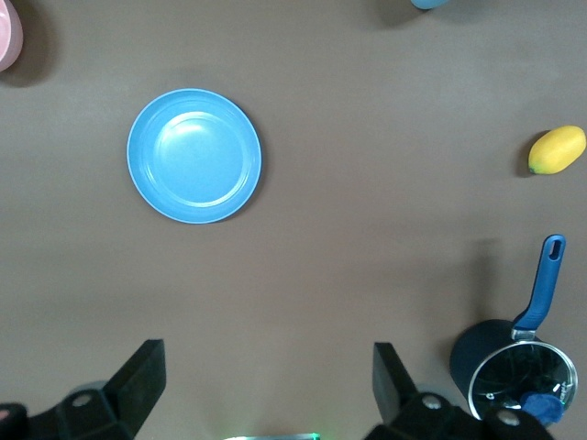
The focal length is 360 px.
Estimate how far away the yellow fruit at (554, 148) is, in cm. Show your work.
Actual size ≈ 5.6 cm
Edge pixels: (544, 135), (568, 165)
Apparent size = √((568 − 544)² + (165 − 135)²) = 38 px
Distance = focal length × actual size ÷ apparent size = 360 × 5.6 ÷ 38 = 53.1 cm
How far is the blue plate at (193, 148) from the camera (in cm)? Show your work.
Actual size ≈ 20.1 cm
Edge pixels: (194, 89), (194, 223)
Apparent size = 223 − 89 = 134 px
Distance = focal length × actual size ÷ apparent size = 360 × 20.1 ÷ 134 = 54.0 cm
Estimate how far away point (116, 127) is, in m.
0.539
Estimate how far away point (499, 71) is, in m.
0.534
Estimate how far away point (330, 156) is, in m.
0.555
